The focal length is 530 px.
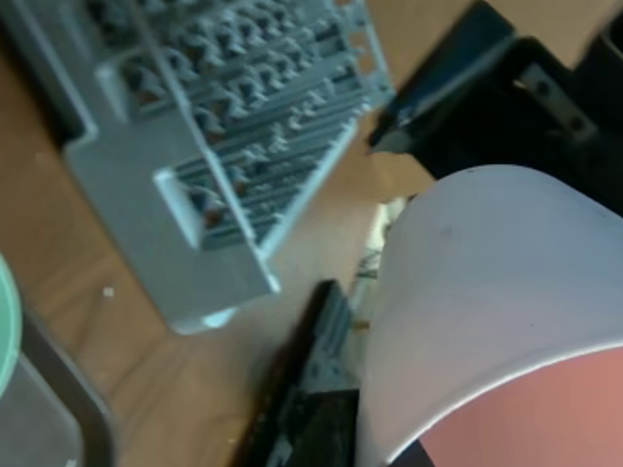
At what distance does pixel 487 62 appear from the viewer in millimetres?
188

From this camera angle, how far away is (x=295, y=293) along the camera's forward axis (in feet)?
2.005

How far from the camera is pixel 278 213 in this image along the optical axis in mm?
511

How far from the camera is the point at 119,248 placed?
396mm

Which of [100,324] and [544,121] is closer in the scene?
[544,121]

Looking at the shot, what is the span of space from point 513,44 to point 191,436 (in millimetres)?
364

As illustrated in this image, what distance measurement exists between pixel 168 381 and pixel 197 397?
35mm

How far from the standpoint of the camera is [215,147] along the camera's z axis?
20.02 inches

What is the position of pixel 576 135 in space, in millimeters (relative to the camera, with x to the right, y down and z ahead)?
(98, -36, 188)

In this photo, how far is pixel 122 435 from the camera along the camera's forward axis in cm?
36.3

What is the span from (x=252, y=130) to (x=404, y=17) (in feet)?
1.272

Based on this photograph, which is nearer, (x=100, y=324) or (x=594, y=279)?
(x=594, y=279)

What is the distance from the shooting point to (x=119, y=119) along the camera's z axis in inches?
13.57

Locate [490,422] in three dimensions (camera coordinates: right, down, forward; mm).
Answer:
(40, 42, 115)

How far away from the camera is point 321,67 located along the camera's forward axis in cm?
68.2

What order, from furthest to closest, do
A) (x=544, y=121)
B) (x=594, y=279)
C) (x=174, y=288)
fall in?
(x=174, y=288) → (x=544, y=121) → (x=594, y=279)

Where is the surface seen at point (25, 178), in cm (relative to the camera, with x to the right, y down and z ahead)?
(-17.7, -3.4, 34.2)

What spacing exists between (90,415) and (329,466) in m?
0.315

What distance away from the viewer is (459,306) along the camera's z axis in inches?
2.77

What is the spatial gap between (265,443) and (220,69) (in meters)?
0.353

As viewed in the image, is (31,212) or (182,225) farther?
(182,225)

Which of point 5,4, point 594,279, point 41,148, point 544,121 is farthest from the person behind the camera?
point 41,148

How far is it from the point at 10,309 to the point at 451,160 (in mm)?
213
